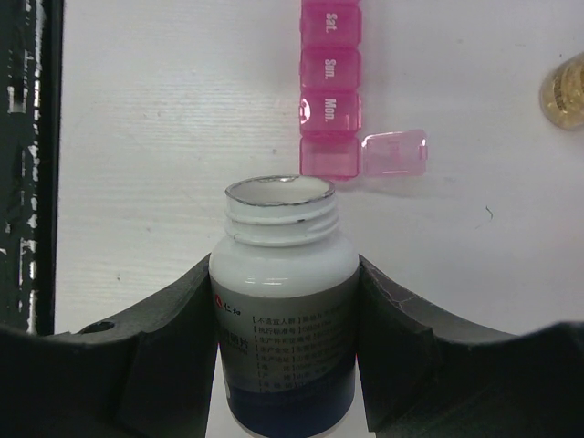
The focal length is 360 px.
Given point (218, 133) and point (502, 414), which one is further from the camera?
point (218, 133)

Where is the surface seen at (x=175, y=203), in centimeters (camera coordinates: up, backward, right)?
(1.1, -24.7, -8.1)

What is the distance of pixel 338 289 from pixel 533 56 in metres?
0.255

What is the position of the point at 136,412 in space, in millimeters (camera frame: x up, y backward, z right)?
(-36, -66, -29)

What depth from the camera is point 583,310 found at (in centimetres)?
25.2

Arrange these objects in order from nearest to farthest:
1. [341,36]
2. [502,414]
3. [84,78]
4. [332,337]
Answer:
1. [502,414]
2. [332,337]
3. [341,36]
4. [84,78]

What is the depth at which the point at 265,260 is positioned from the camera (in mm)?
101

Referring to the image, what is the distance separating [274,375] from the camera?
0.352 feet

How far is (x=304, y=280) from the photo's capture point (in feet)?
0.329

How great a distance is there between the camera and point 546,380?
0.132ft

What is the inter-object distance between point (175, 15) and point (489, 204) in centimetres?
25.8

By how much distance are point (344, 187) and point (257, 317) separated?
0.162 m

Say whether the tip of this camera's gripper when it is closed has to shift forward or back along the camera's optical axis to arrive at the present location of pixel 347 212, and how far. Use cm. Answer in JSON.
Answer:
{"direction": "forward", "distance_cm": 9.9}

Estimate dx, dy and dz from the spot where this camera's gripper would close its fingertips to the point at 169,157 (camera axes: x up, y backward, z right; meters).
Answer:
(0.060, -0.097, -0.083)

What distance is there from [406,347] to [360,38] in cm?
20.9

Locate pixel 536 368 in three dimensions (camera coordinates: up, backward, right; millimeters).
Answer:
(-18, -42, 29)

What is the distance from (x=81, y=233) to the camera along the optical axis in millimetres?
246

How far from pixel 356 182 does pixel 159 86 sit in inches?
6.02

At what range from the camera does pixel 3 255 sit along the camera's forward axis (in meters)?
0.243

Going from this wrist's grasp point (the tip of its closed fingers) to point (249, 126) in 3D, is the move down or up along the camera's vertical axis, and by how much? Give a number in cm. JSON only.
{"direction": "up", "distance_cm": 8.2}

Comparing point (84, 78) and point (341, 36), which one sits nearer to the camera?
point (341, 36)

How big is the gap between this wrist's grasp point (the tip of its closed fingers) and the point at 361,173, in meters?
0.122

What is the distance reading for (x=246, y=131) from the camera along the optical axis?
24.7 cm

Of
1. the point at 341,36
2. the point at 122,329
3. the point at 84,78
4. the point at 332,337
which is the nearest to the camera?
the point at 122,329

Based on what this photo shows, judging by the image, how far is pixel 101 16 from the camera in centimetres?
24.6

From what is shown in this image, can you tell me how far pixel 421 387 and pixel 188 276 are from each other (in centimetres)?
7.5

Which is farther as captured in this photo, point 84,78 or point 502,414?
point 84,78
